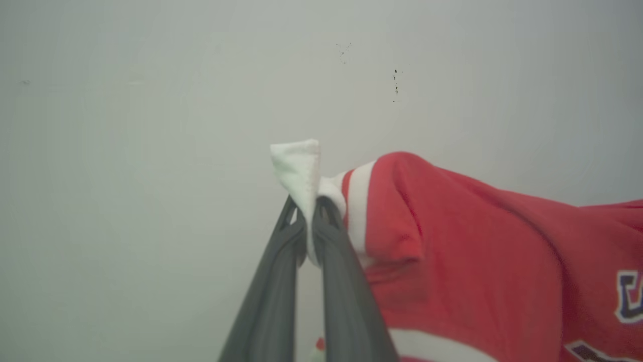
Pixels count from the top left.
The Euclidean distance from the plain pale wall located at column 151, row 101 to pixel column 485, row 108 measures 20.8 inches.
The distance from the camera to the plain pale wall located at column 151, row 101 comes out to 13.1 inches.
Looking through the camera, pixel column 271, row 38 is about 13.8 inches away.
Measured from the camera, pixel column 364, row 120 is 15.2 inches away.
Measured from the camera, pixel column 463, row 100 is 16.3 inches away.
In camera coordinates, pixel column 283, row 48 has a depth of 14.0 inches.
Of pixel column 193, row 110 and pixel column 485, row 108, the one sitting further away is pixel column 485, row 108.
